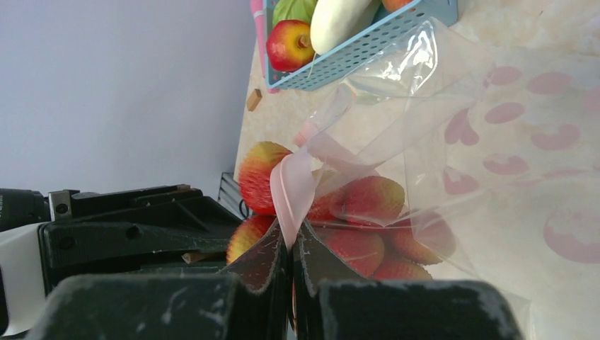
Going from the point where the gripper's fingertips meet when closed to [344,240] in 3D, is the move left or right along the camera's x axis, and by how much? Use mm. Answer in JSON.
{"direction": "right", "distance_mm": 27}

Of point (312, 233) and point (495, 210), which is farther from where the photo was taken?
point (495, 210)

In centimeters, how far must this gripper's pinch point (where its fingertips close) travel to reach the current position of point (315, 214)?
1.5

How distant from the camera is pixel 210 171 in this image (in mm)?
822

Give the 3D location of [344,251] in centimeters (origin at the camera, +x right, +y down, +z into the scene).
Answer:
(2.2, 3.9, 15.2)

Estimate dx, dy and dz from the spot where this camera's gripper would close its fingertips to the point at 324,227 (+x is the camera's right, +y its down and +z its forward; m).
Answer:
(0.017, 0.008, 0.010)

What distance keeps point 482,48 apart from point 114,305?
1.260ft

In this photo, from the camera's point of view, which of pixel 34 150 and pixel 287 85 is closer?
pixel 287 85

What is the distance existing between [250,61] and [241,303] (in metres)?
0.813

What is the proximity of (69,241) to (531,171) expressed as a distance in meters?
0.349

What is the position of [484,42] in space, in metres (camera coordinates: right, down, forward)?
(0.193, -0.136, 0.317)

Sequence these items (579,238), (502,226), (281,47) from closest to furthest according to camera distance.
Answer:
(579,238) → (502,226) → (281,47)

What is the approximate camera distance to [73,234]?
16.6cm

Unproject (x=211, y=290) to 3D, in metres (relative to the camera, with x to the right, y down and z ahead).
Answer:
(-0.009, 0.012, 0.032)

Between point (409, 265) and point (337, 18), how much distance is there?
0.979ft

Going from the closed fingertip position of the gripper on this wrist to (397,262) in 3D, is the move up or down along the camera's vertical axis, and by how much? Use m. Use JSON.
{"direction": "down", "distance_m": 0.026}

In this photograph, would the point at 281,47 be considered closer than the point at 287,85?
Yes

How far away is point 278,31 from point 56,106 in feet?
1.597

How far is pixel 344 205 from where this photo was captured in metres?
0.164

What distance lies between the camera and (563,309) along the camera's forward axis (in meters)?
0.258

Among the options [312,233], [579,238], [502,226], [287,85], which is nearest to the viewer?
[312,233]

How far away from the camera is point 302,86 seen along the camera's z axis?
0.512m

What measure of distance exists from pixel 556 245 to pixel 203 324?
0.321 metres

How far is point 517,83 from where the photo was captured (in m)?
0.291

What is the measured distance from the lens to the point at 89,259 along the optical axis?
0.170 metres

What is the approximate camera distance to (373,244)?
15.9 centimetres

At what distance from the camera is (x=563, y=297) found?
0.844 ft
